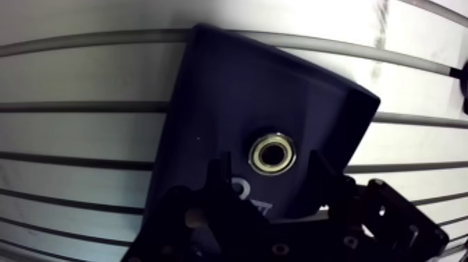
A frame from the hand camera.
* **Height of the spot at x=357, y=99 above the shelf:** 16 mm
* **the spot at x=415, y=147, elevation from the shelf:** 0 mm
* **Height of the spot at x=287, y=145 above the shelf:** 17 mm
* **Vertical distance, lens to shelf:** 173 mm
